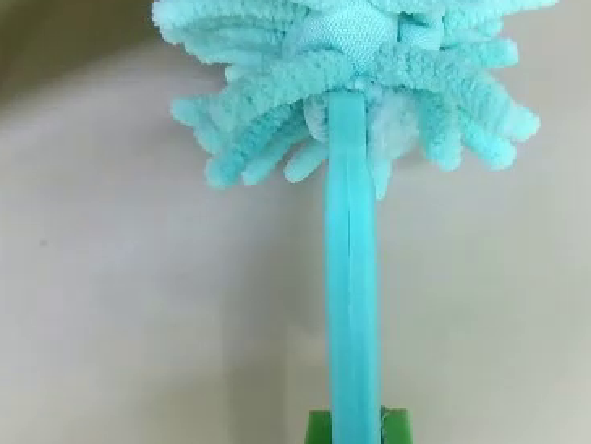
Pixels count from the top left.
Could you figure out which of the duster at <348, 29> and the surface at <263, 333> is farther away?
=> The surface at <263, 333>.
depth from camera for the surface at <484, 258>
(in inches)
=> 7.2 in.
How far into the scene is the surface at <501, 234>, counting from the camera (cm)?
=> 18.4 cm.
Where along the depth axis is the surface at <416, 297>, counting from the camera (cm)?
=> 17.9 cm.
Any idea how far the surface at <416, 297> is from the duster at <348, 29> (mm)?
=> 93 mm.
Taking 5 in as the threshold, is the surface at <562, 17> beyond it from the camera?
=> Yes.
